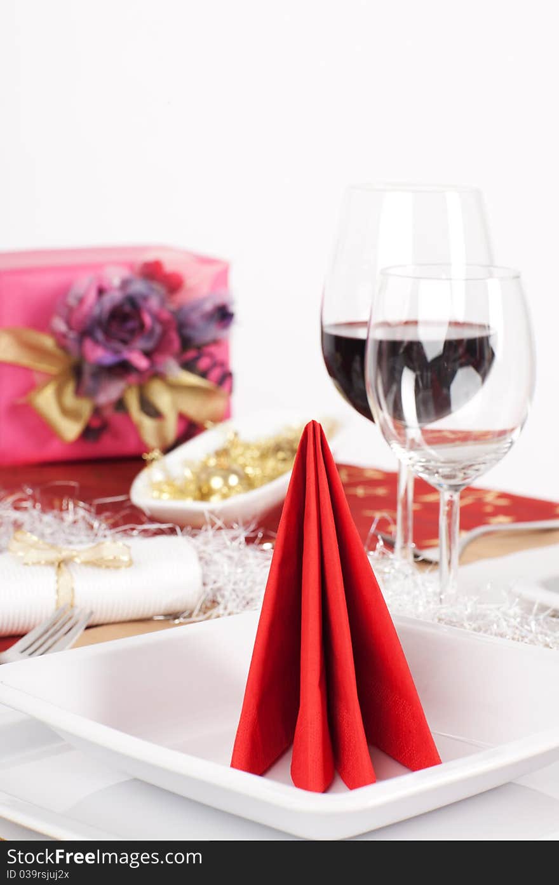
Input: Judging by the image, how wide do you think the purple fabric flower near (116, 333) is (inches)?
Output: 3.3 in
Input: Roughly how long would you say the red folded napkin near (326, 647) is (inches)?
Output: 6.0 in
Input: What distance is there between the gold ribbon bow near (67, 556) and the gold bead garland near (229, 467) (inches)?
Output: 10.2 in
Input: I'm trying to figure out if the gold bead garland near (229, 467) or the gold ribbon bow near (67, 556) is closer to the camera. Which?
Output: the gold ribbon bow
